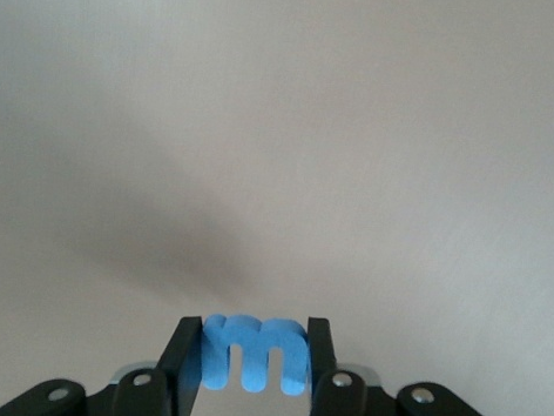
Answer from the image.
Find the distance between the point at (62, 409) and the camera.
Answer: 10.6 cm
Estimate the true distance between the point at (62, 409) and the point at (53, 72).
Answer: 14.7 cm
Please tell me the depth of the point at (536, 174) as seen from the camera.
Answer: 21.4 cm
The point at (431, 131) and the point at (336, 198): distance?
Answer: 5.4 cm
How much distance separates the camera from the point at (53, 72)?
Answer: 19.6 cm
What's the distance to the point at (202, 175) from the camera position?
Answer: 20.5 cm
